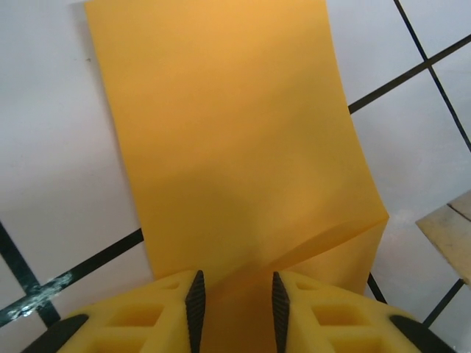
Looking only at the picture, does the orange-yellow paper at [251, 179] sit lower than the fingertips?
No.

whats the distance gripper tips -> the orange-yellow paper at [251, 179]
3.7 cm.

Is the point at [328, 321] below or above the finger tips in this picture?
Below.

